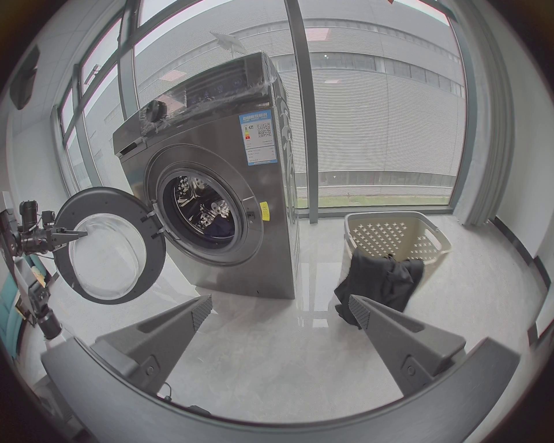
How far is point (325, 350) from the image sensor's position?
0.435 metres

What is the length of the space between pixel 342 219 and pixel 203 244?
3.244ft

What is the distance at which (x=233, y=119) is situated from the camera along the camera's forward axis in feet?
0.878

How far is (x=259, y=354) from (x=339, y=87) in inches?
57.19

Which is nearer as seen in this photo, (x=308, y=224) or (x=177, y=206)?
(x=177, y=206)

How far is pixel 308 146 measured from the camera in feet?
2.759

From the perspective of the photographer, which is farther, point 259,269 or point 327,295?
point 327,295

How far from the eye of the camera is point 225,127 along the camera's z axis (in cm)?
27.9

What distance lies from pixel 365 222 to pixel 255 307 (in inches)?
24.13

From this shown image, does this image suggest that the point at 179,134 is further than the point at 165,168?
No

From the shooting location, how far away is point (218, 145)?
30.5 cm

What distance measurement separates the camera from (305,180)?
1.044 metres

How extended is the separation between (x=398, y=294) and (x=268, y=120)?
1.759ft

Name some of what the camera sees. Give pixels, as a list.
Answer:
- curtain (490,115)

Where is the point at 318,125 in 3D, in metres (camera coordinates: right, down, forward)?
(0.264, -0.627, 0.863)

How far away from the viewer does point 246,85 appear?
0.220 metres

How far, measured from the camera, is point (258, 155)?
0.305 metres

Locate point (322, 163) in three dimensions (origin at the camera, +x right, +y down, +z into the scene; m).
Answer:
(0.317, -0.411, 1.008)
